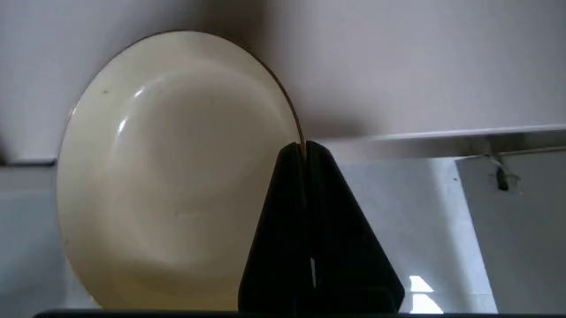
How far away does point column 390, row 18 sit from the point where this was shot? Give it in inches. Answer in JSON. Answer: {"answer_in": 6.3}
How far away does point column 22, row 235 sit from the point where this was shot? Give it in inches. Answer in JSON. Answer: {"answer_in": 24.6}
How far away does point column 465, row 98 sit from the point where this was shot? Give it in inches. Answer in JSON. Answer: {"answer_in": 5.9}
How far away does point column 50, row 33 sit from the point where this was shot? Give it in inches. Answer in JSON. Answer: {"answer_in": 8.7}
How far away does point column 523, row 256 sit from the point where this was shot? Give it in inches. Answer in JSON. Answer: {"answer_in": 11.3}
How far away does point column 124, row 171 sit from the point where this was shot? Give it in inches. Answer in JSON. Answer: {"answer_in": 7.1}
